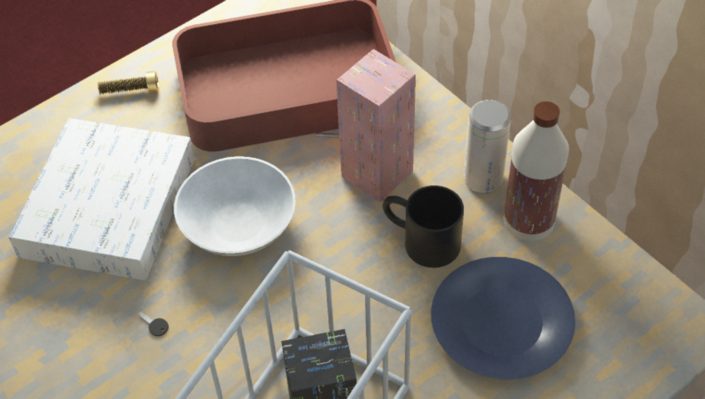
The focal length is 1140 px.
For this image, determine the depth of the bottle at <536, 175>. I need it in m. 1.38 m.
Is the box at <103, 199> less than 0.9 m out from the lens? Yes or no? No.
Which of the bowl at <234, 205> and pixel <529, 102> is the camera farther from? Pixel <529, 102>.
